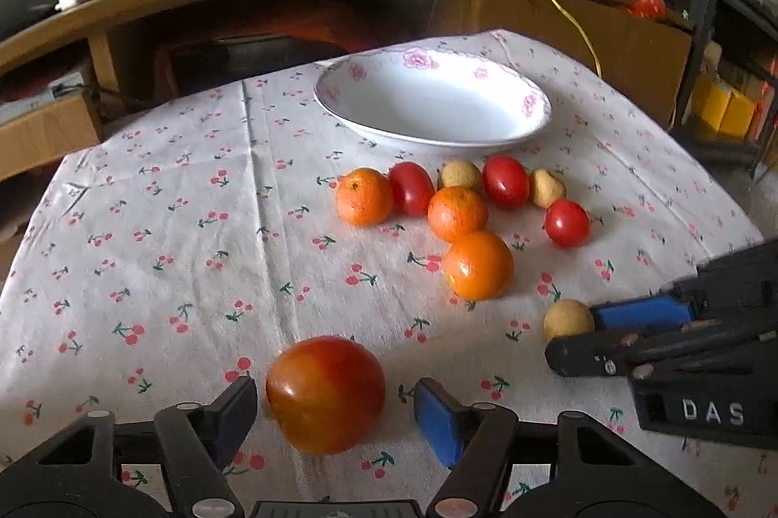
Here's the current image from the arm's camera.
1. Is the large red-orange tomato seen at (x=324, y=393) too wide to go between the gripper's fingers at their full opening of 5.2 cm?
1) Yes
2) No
2
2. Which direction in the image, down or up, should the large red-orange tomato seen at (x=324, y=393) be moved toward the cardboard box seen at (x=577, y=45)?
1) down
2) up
2
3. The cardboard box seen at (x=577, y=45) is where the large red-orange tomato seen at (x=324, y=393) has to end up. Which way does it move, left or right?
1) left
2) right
2
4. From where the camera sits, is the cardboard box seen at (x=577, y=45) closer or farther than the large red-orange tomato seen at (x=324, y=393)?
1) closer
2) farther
2
